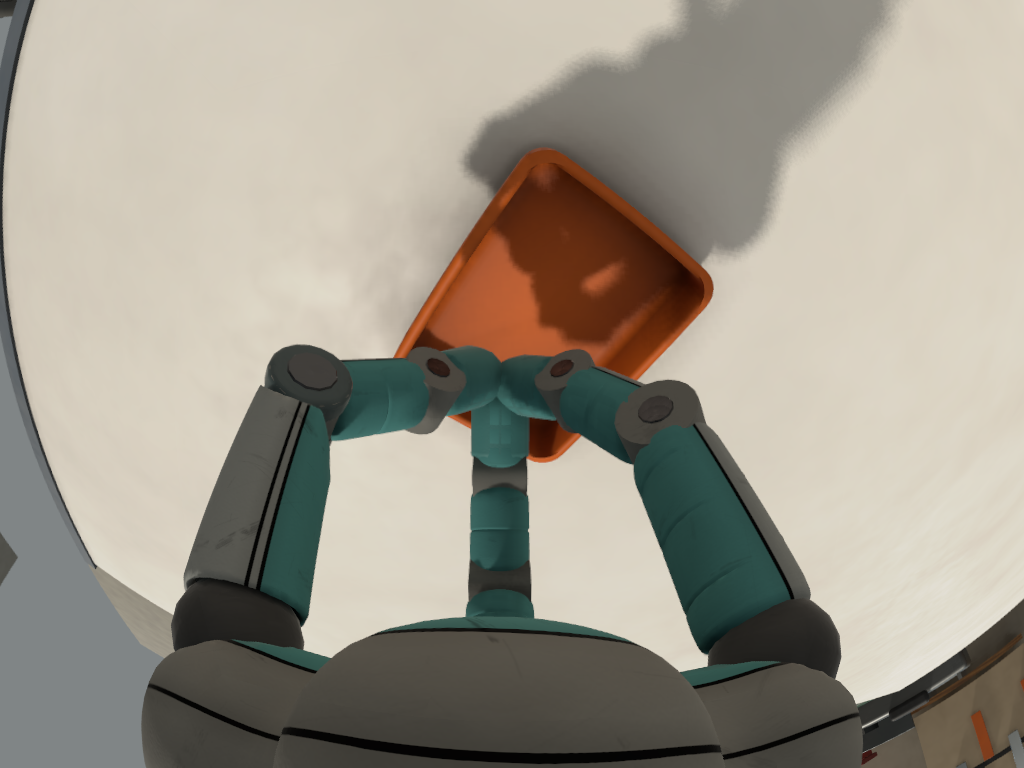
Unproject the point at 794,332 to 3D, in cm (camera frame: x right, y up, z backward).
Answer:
(16.7, 3.0, -21.5)

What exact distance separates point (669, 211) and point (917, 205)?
0.570 ft

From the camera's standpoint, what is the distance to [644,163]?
0.564ft

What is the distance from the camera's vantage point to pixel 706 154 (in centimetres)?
16.7

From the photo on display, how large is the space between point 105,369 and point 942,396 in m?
0.705

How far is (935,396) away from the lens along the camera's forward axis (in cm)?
23.5

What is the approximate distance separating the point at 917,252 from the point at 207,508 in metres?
0.349

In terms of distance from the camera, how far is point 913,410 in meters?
0.243

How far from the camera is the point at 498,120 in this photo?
164 mm

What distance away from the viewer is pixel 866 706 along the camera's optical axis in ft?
6.852

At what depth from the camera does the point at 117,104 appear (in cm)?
13.8

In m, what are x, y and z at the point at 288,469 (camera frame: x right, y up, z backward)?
(-0.042, -0.016, -0.072)

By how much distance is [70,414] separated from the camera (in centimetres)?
27.7

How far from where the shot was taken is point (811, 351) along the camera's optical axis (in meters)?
0.221

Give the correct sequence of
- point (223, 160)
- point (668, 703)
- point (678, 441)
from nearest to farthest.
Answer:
point (668, 703) < point (678, 441) < point (223, 160)

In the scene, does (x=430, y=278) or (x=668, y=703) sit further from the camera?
(x=430, y=278)

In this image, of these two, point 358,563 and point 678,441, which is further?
point 358,563

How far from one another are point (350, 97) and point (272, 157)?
2.00 inches

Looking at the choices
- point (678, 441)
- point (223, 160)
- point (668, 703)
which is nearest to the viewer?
point (668, 703)

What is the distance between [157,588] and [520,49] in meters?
0.838

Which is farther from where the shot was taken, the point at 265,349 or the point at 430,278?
the point at 265,349

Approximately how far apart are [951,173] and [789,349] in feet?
0.573

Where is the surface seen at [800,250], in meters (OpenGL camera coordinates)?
(0.155, 0.072, -0.188)
